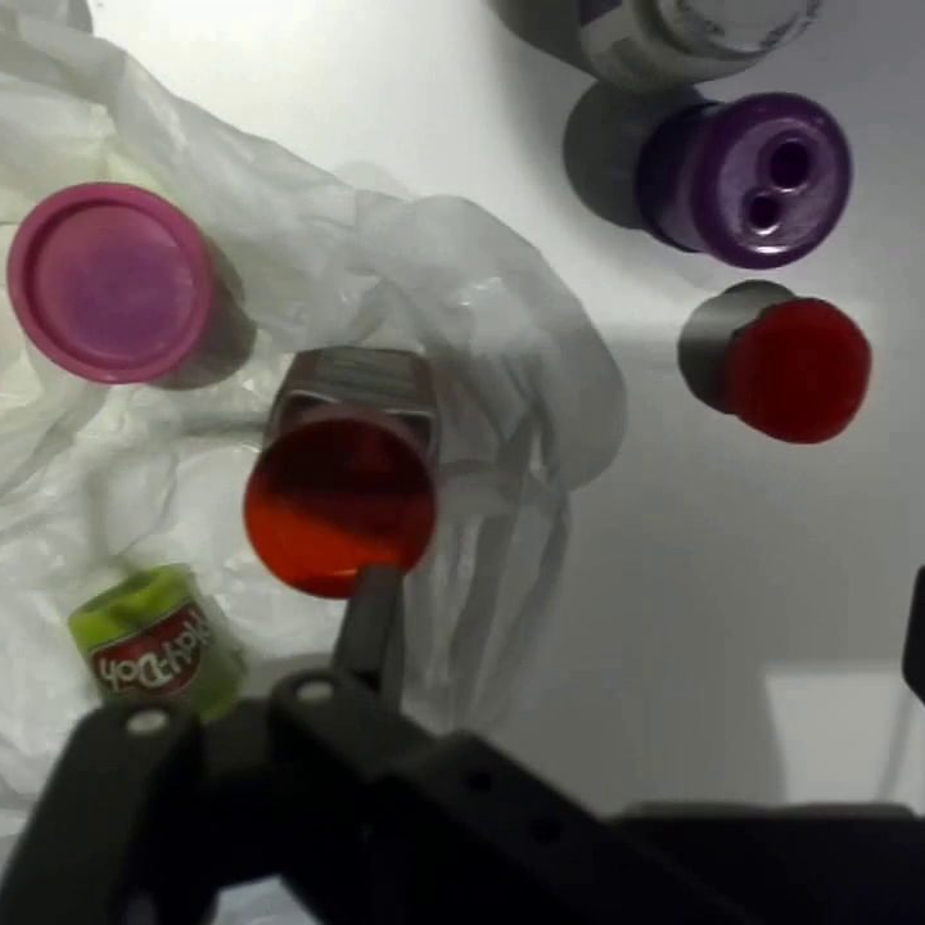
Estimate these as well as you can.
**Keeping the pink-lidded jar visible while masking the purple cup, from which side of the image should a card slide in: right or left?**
right

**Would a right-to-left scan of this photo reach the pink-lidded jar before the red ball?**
no

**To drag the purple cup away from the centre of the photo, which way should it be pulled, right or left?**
right

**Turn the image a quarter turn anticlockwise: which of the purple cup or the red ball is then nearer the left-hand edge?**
the purple cup

